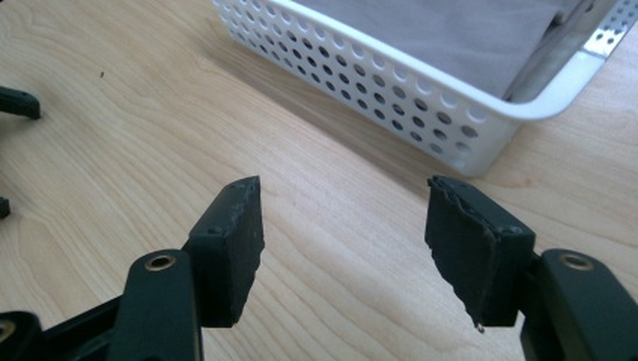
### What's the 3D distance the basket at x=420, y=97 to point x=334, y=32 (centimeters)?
About 6 cm apart.

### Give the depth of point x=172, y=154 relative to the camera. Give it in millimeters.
It's 244 mm away.

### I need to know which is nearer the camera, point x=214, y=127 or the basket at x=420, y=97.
The basket at x=420, y=97, I think.

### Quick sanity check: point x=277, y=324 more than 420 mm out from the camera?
no

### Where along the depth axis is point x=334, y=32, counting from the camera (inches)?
Looks like 7 in.

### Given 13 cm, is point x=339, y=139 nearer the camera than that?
no

